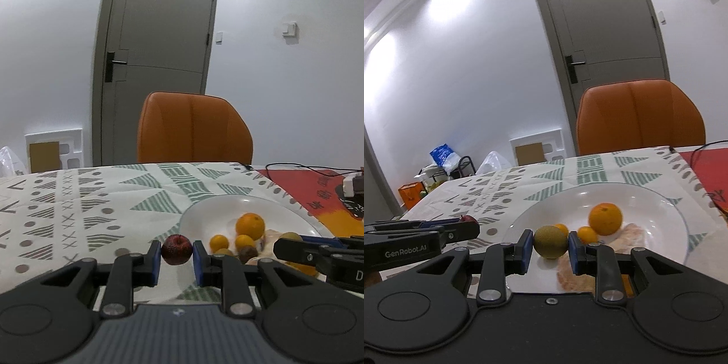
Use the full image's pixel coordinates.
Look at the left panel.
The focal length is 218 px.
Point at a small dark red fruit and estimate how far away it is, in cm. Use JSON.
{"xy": [176, 252], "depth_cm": 13.5}
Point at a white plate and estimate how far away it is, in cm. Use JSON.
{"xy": [203, 212], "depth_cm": 29.3}
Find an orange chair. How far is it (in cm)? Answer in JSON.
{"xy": [194, 131], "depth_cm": 78.2}
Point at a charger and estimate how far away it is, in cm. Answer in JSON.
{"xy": [355, 186], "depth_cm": 47.1}
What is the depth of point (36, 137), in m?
1.298
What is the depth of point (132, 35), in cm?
122.2
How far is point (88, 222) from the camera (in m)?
0.284
